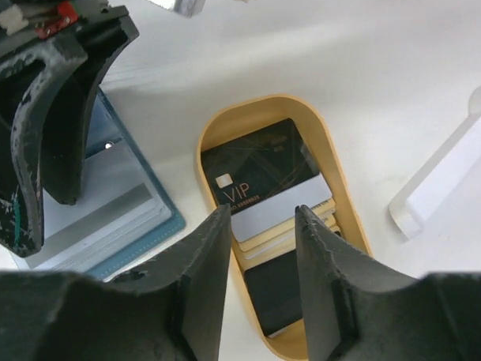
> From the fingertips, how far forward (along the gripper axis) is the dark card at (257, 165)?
0.09 m
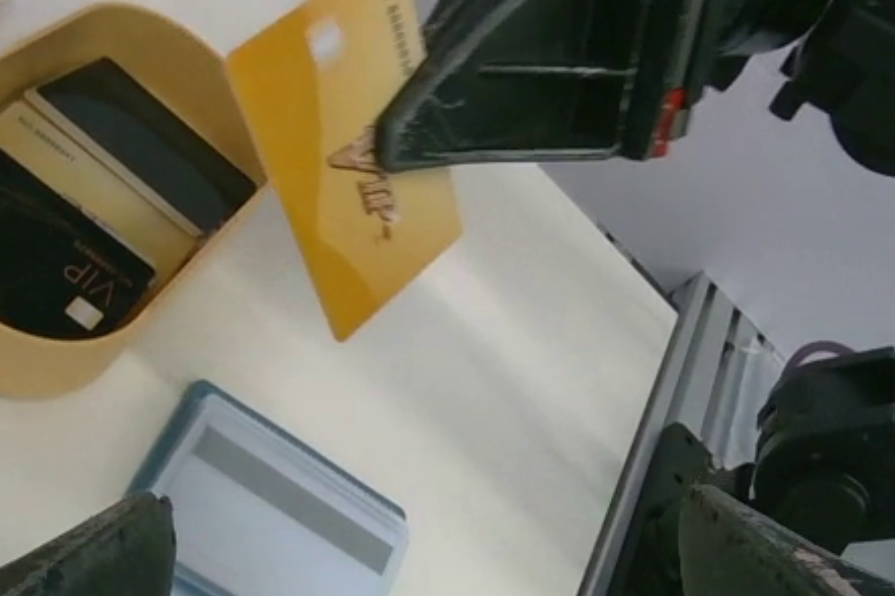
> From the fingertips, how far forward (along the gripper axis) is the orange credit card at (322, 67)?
0.10 m
